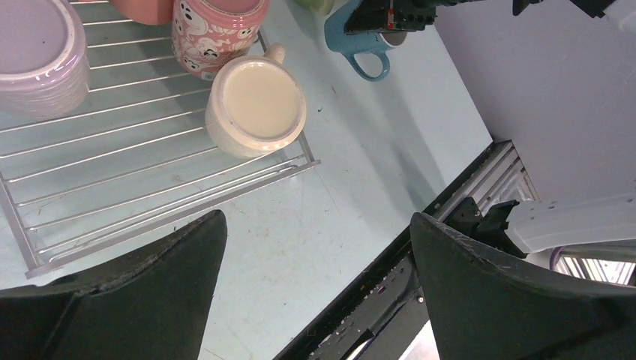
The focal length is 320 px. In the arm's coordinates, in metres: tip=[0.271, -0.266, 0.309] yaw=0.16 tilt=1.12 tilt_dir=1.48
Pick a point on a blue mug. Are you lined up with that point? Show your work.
Blue mug: at (370, 43)
Where the gripper would land if lowered vertically: (209, 233)
Gap right in the picture ~ 0.172 m
Gap up in the picture ~ 0.248 m
Picture right, in the arm's axes = (cos(yaw), sin(yaw)) = (cos(0.16), sin(0.16)) = (0.987, 0.159)
Picture up, in the arm's axes = (-sin(yaw), cos(yaw)) = (-0.159, 0.987)
Move = gap right * picture right + gap up * picture up = 0.172 * (0.987, 0.159) + 0.248 * (-0.159, 0.987) = (0.130, 0.272) m
Target = tip + move = (0.271, -0.266) + (0.130, 0.272) = (0.401, 0.006) m
Distance to move = sqrt(0.130**2 + 0.272**2) = 0.301 m
Lined up (within 0.02 m)? 0.301 >= 0.02, so no
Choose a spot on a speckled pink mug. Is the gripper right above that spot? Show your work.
Speckled pink mug: at (215, 24)
Where the gripper would land if lowered vertically: (209, 233)
Gap right in the picture ~ -0.030 m
Gap up in the picture ~ 0.186 m
Picture right, in the arm's axes = (cos(yaw), sin(yaw)) = (cos(0.16), sin(0.16)) = (0.987, 0.159)
Picture up, in the arm's axes = (-sin(yaw), cos(yaw)) = (-0.159, 0.987)
Move = gap right * picture right + gap up * picture up = -0.030 * (0.987, 0.159) + 0.186 * (-0.159, 0.987) = (-0.059, 0.179) m
Target = tip + move = (0.271, -0.266) + (-0.059, 0.179) = (0.212, -0.087) m
Distance to move = sqrt((-0.059)**2 + 0.179**2) = 0.188 m
Lined up (within 0.02 m)? 0.188 >= 0.02, so no
